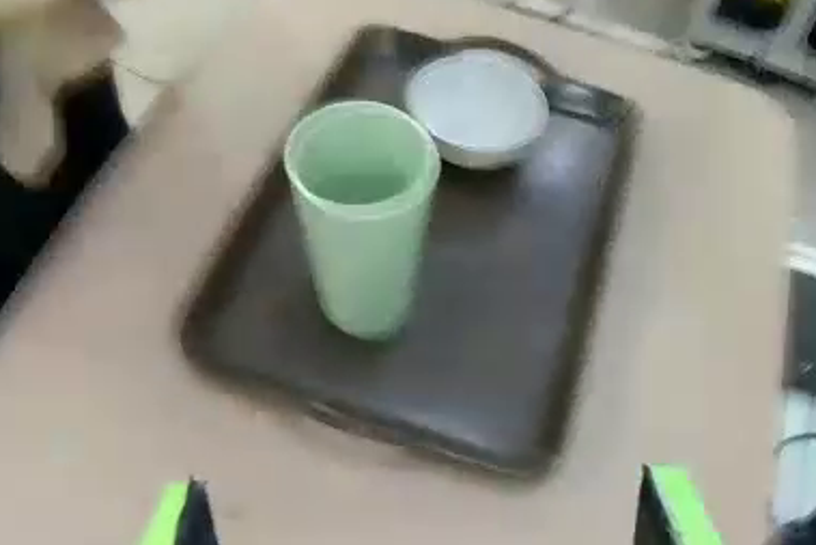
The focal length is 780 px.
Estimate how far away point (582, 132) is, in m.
0.715
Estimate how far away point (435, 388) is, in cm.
55.3
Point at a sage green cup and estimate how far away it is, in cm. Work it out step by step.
Location: (360, 160)
Endpoints: (300, 220), (427, 220)
Apparent span = 427 - 300 = 127 px
Actual span ~ 7.5 cm
Distance = focal length * actual span / apparent span = 780 * 7.5 / 127 = 46.1 cm
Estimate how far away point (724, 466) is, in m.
0.548
